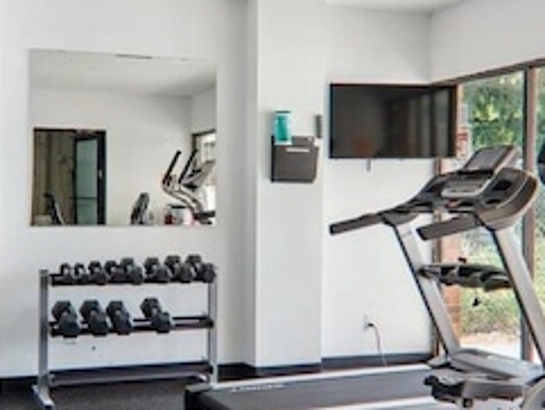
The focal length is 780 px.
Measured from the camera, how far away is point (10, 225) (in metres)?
5.00

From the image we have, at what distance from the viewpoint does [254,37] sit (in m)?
5.51

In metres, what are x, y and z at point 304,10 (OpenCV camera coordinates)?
(0.21, -1.37, 5.63)

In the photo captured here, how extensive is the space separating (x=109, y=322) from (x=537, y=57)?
3.27 m

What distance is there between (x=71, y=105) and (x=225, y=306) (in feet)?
5.83

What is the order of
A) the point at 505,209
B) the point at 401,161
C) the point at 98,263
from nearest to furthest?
the point at 505,209 → the point at 98,263 → the point at 401,161

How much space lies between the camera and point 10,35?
502cm

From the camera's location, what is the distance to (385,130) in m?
6.03

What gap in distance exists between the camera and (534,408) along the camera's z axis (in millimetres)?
3104

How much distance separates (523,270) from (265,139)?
2571 mm

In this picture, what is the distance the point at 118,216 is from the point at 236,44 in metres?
1.51

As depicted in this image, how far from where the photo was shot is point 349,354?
19.7 ft

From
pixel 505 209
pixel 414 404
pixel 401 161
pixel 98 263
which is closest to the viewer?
pixel 505 209

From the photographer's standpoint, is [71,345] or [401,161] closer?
[71,345]

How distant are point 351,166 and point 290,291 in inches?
44.5

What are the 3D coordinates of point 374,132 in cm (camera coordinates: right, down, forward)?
(75, -54, 599)

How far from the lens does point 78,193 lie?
5.19 m

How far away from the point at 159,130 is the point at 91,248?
3.09ft

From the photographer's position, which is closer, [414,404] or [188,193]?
[414,404]

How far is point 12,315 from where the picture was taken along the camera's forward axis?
5.00 m

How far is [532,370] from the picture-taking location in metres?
3.42

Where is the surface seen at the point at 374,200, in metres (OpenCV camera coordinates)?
(0.77, -0.03, 6.13)
